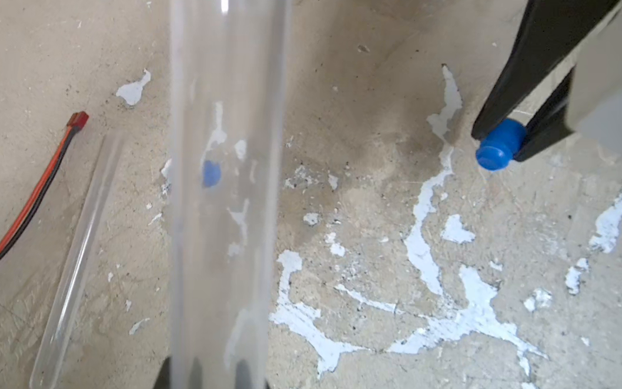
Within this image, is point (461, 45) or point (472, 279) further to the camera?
point (461, 45)

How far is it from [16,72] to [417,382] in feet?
1.10

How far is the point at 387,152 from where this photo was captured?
0.865 ft

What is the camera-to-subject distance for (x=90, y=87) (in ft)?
0.87

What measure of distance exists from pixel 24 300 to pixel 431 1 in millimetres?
336

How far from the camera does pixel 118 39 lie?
0.28 metres

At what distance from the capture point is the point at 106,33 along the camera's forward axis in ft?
0.94

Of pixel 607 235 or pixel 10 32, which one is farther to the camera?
pixel 10 32

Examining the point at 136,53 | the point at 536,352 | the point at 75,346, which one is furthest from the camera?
the point at 136,53

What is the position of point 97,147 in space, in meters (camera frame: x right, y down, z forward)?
(-0.148, -0.030, 0.248)

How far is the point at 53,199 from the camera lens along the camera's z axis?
23.2 cm

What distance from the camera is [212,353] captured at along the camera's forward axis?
145 millimetres

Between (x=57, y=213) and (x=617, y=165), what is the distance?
0.33 m

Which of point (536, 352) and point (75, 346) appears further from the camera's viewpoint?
point (536, 352)

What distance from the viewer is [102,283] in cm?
21.7

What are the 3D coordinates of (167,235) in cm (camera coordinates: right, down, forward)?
(-8.8, 2.3, 23.1)

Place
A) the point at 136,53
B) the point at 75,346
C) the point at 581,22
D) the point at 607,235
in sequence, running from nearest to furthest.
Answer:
the point at 581,22, the point at 75,346, the point at 607,235, the point at 136,53

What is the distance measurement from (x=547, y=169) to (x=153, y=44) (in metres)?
0.27

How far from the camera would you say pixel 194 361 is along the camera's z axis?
0.09 m

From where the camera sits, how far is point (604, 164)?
27.2 cm

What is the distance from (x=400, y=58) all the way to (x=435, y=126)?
0.05 m

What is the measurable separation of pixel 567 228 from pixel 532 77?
105 millimetres

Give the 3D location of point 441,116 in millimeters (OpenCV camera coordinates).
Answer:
(78, -47, 276)
